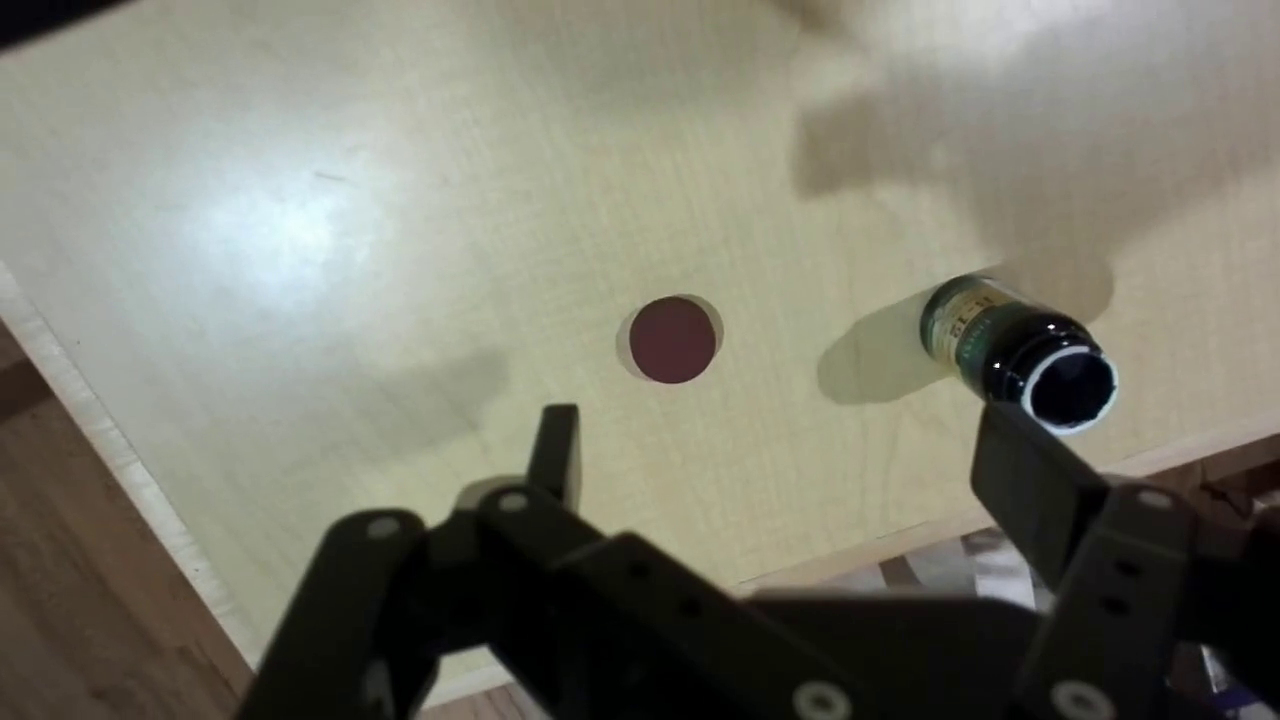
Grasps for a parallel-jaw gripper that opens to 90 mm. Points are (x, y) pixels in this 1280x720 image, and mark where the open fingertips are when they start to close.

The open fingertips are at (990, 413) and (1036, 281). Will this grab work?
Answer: Yes

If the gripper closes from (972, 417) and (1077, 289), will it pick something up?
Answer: Yes

